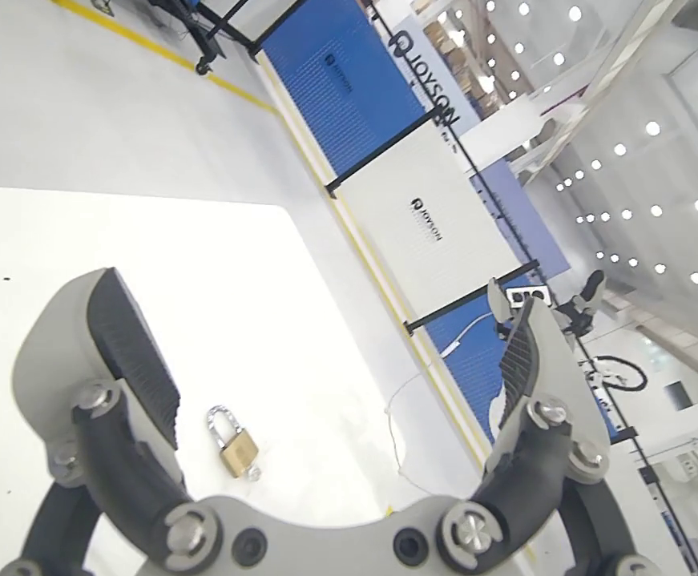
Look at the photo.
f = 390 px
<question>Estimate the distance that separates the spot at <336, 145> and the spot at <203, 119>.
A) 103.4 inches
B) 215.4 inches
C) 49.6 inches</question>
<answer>C) 49.6 inches</answer>
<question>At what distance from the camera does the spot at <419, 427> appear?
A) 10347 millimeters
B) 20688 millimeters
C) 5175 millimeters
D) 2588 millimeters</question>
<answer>D) 2588 millimeters</answer>
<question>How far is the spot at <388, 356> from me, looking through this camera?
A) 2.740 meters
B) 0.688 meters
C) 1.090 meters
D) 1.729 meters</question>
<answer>A) 2.740 meters</answer>
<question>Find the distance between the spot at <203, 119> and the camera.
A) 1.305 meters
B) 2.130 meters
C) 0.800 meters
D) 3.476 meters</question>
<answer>B) 2.130 meters</answer>
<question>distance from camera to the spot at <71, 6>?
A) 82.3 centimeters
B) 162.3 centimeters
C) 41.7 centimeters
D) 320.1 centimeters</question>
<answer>B) 162.3 centimeters</answer>
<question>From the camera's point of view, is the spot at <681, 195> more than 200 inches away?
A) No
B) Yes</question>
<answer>B) Yes</answer>
